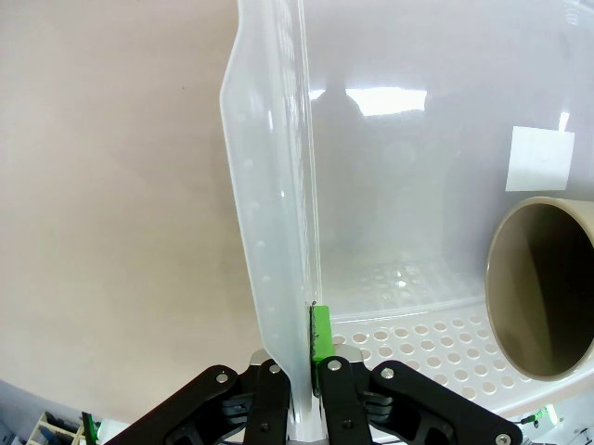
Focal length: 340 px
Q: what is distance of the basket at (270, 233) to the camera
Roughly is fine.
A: approximately 0.08 m
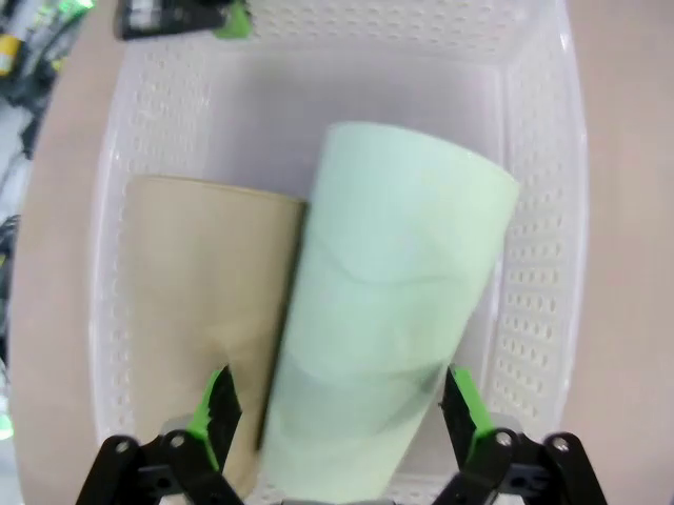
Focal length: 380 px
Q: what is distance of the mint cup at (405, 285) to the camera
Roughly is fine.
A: approximately 0.13 m
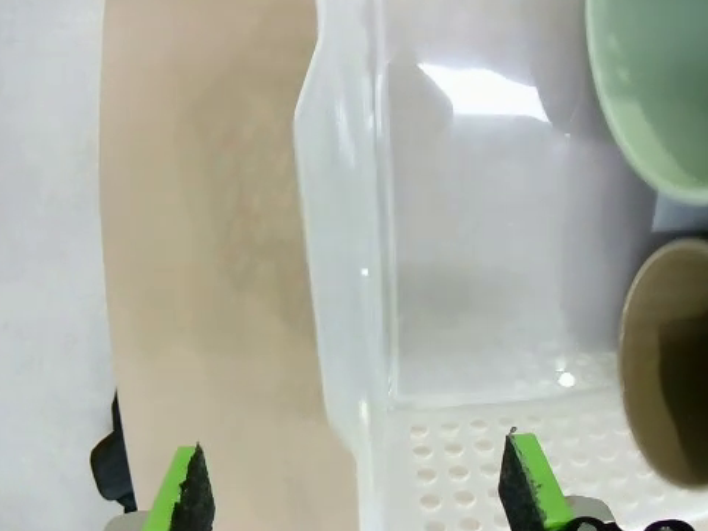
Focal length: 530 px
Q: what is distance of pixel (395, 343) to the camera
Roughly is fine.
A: approximately 0.20 m
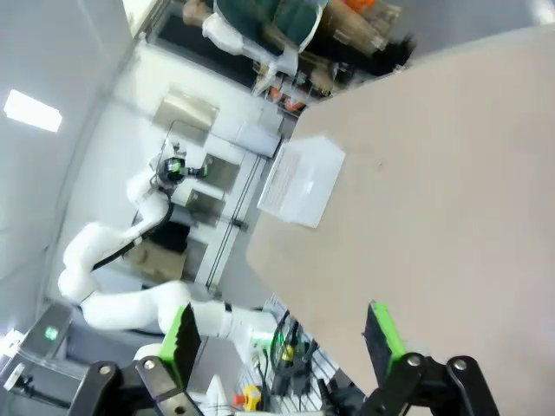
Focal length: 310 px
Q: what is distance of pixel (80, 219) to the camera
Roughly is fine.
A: approximately 3.62 m
